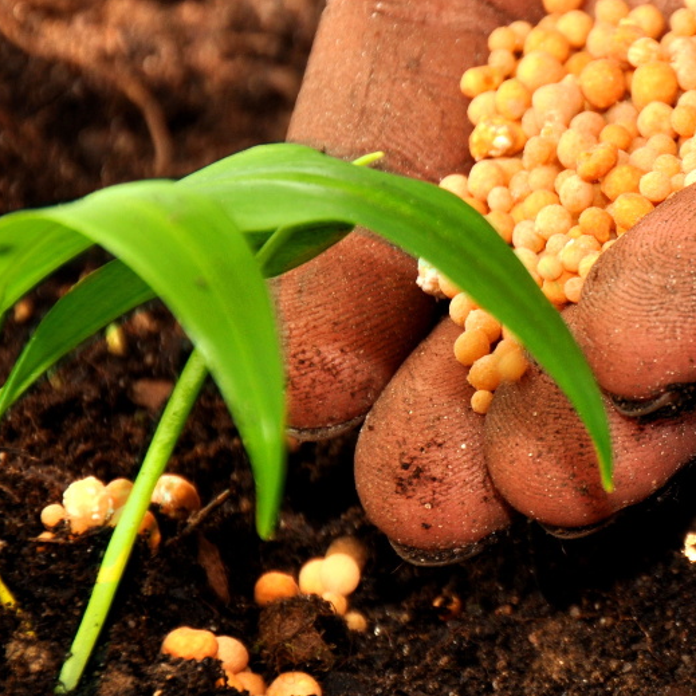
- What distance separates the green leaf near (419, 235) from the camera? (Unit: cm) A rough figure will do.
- The green leaf near (419, 235) is at a depth of 20 cm.
